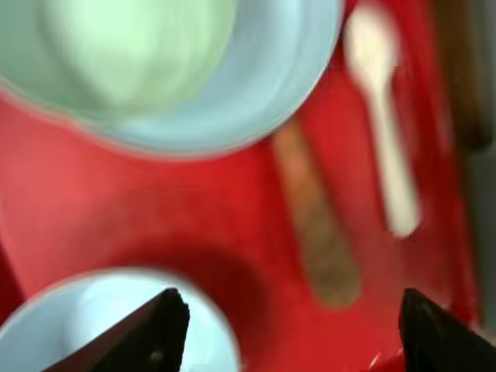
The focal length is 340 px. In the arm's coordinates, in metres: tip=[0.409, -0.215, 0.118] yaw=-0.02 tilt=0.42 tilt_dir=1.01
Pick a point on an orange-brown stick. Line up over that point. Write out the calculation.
Orange-brown stick: pixel (315, 240)
Where the gripper would land: (248, 220)
Offset right in the picture: about 0.041 m
Offset up in the picture: about -0.011 m
Picture right, in the arm's axes = (cos(yaw), sin(yaw)) = (cos(-0.02), sin(-0.02)) = (1.000, -0.020)
Picture up, in the arm's axes = (-sin(yaw), cos(yaw)) = (0.020, 1.000)
Move = offset right * picture right + offset up * picture up = 0.041 * (1.000, -0.020) + (-0.011) * (0.020, 1.000) = (0.041, -0.012) m
Target = tip + move = (0.409, -0.215) + (0.041, -0.012) = (0.450, -0.227) m
Length of the move = sqrt(0.041^2 + (-0.012)^2) = 0.043 m
Already lined up (within 0.02 m)? 0.043 >= 0.02, so no
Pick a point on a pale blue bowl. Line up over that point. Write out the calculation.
Pale blue bowl: pixel (86, 320)
Where the gripper would land: (248, 220)
Offset right in the picture: about -0.098 m
Offset up in the picture: about -0.057 m
Picture right, in the arm's axes = (cos(yaw), sin(yaw)) = (cos(-0.02), sin(-0.02)) = (1.000, -0.020)
Picture up, in the arm's axes = (-sin(yaw), cos(yaw)) = (0.020, 1.000)
Move = offset right * picture right + offset up * picture up = -0.098 * (1.000, -0.020) + (-0.057) * (0.020, 1.000) = (-0.099, -0.055) m
Target = tip + move = (0.409, -0.215) + (-0.099, -0.055) = (0.310, -0.270) m
Length of the move = sqrt((-0.099)^2 + (-0.055)^2) = 0.113 m
Already lined up (within 0.02 m)? 0.113 >= 0.02, so no
